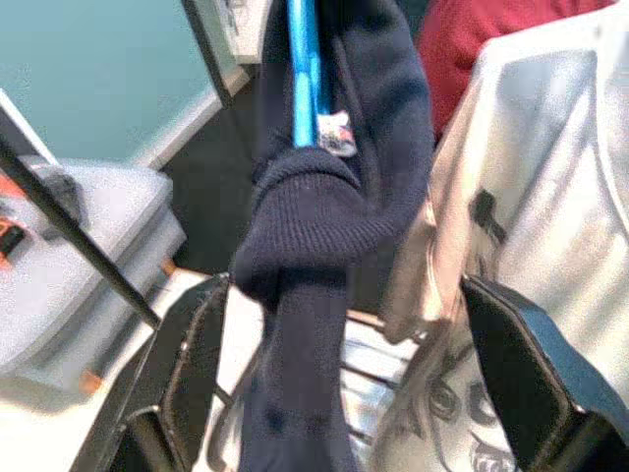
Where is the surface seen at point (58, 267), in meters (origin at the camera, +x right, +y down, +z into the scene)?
(-0.496, 0.070, 0.777)

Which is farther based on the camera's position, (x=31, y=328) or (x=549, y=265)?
(x=31, y=328)

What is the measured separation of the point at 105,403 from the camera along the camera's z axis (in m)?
0.072

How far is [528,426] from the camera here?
0.263ft

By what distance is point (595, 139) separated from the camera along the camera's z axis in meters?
0.217

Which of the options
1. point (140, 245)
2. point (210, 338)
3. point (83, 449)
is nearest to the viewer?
point (83, 449)

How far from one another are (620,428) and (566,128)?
0.697 ft

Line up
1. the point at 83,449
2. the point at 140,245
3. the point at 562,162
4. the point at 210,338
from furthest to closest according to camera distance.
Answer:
the point at 140,245 → the point at 562,162 → the point at 210,338 → the point at 83,449

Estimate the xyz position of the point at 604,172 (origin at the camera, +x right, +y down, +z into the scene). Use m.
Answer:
(0.159, -0.032, 0.214)

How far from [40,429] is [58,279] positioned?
0.371m

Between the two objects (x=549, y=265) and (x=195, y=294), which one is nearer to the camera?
(x=195, y=294)

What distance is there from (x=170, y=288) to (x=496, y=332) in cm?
108.6

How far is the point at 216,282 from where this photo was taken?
0.348ft

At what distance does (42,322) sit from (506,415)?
0.901 meters

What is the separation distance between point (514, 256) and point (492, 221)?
4.2 cm

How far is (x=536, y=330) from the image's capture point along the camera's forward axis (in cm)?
8.2

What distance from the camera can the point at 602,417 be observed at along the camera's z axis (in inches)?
2.57

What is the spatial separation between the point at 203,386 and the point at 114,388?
0.73 inches

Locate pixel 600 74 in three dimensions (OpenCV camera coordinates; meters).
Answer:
(0.155, -0.084, 0.211)

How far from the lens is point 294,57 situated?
0.171 m

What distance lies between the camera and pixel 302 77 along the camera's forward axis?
16.9 centimetres

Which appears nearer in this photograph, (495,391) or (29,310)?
(495,391)

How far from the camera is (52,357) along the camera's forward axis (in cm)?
82.5
